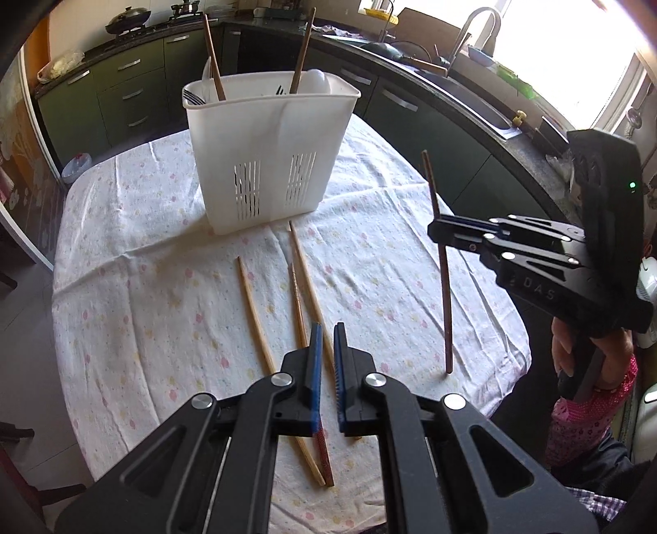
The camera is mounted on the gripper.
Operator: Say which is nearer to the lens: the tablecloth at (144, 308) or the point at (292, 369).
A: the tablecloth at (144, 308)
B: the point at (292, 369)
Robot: B
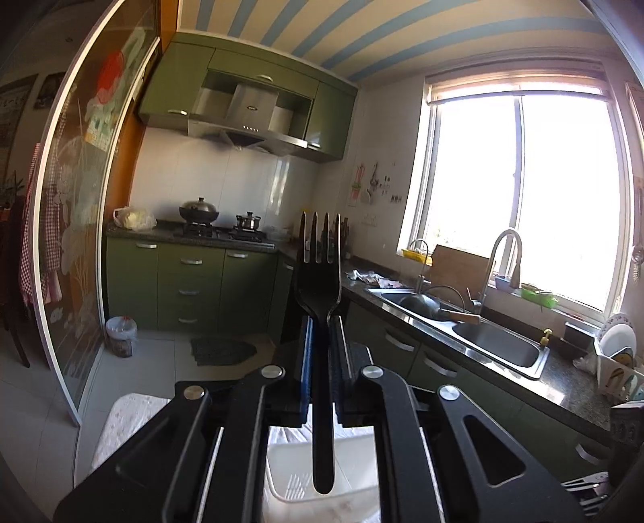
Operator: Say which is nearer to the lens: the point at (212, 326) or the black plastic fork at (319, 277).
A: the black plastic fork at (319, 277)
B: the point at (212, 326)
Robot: A
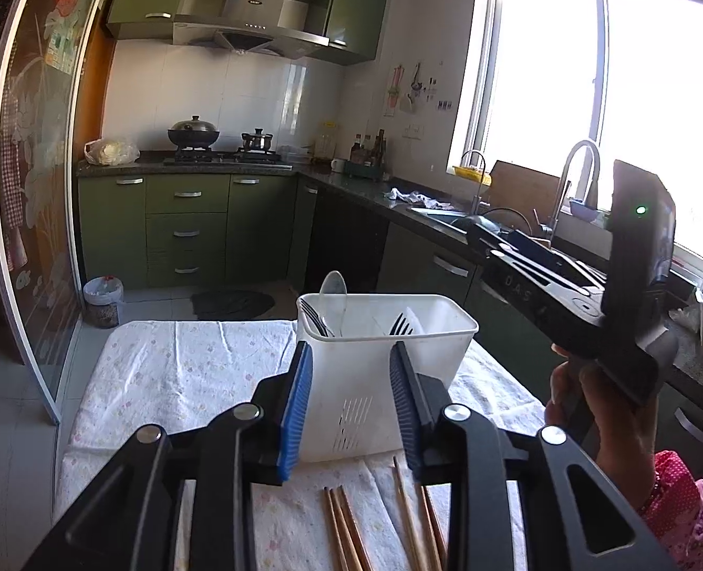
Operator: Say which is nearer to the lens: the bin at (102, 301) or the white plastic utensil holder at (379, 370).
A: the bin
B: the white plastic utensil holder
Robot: B
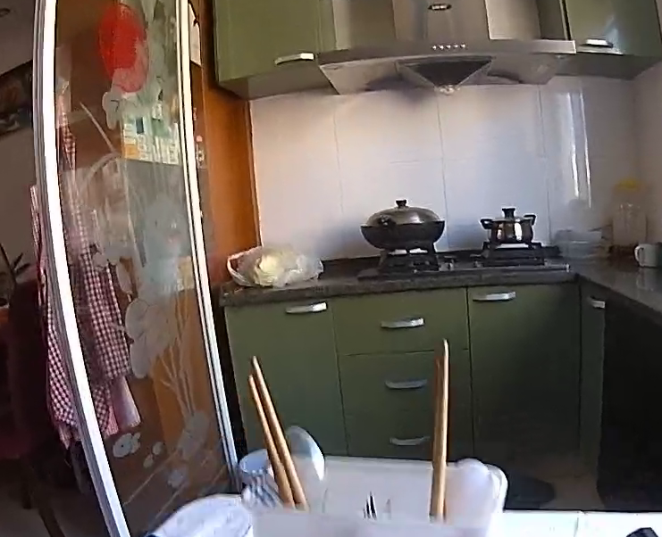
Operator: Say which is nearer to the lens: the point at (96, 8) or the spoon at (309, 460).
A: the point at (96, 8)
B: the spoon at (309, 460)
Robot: B
